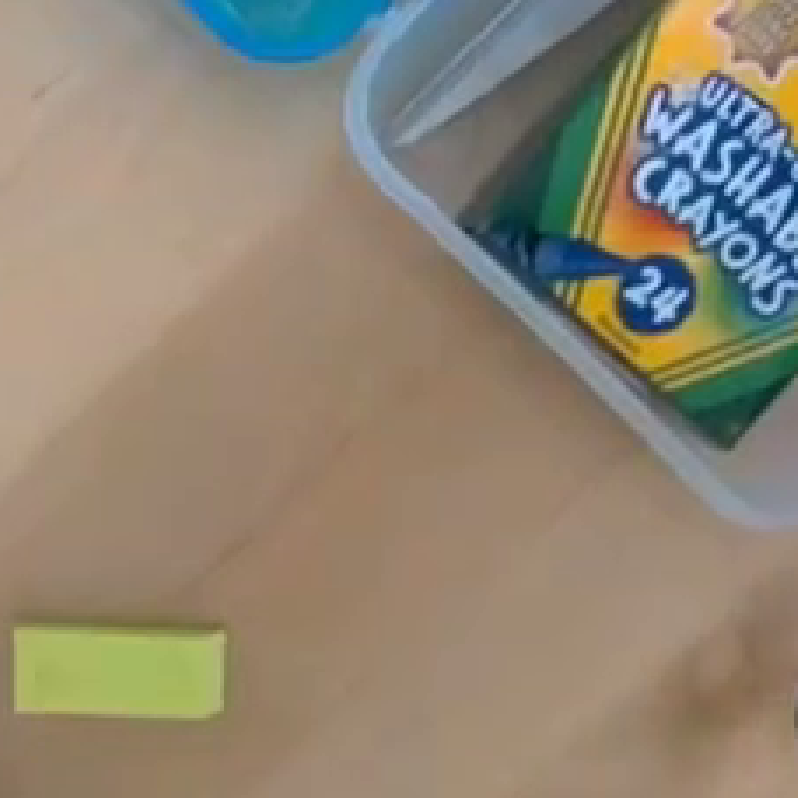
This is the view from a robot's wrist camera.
Of the tiny yellow eraser at pixel x=120, y=673 and the yellow-green crayon box at pixel x=768, y=141, the one in front from the camera's view is the yellow-green crayon box.
The longest visible dimension of the tiny yellow eraser at pixel x=120, y=673 is 5.1 cm.
A grasp on the tiny yellow eraser at pixel x=120, y=673 requires a jaw opening of about 2.4 cm.
The range from the camera to the scissors at pixel x=533, y=19 is 24.3 cm.
